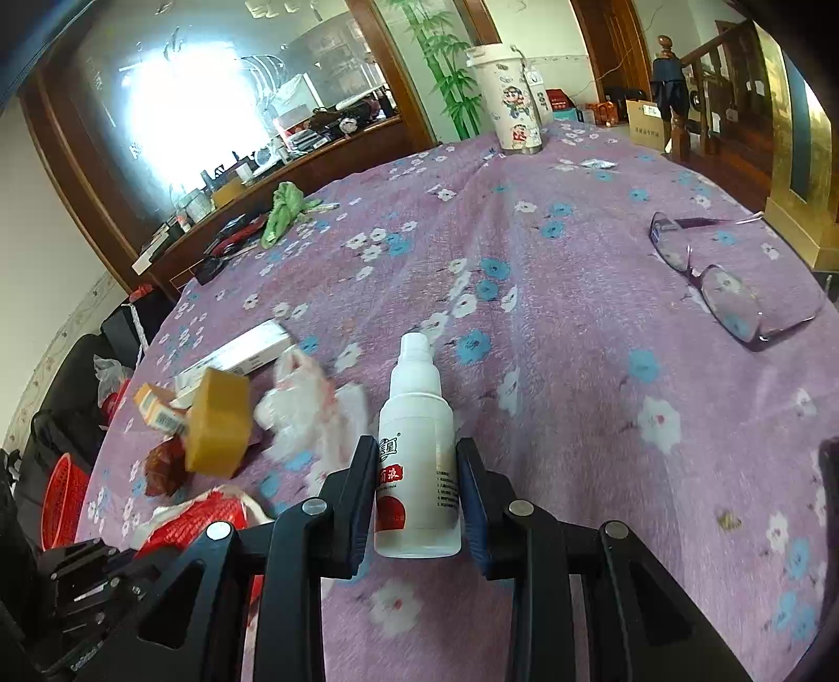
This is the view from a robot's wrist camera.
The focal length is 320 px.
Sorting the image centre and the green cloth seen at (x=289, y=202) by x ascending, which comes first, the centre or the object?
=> the object
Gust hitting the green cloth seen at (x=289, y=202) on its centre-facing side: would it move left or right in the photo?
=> left
